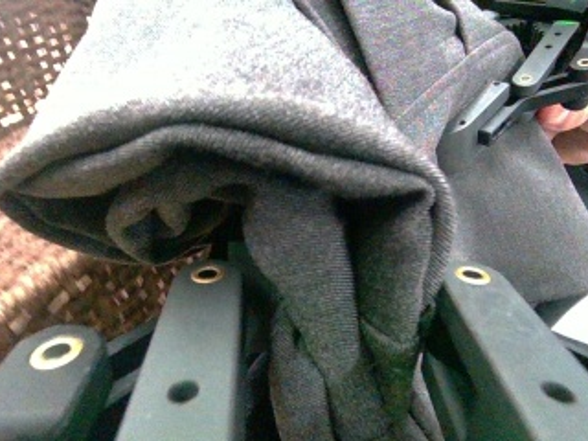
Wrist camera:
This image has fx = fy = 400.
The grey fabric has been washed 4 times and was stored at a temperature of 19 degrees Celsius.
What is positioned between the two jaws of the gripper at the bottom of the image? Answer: A hanging fold of grey fabric is positioned between the two jaws.
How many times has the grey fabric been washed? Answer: 4 times
Please determine whether the surface at [410, 157] is closer to the camera than the surface at [0, 232]. Answer: Yep
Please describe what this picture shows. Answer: The picture shows a close view of folded grey fabric between dark gripper jaws, with a second gripper-like device at the fabric and part of a hand at the right.
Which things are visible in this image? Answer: The image shows grey fabric, dark gripper parts with brass-coloured eyelets, a brown woven surface and part of a hand.
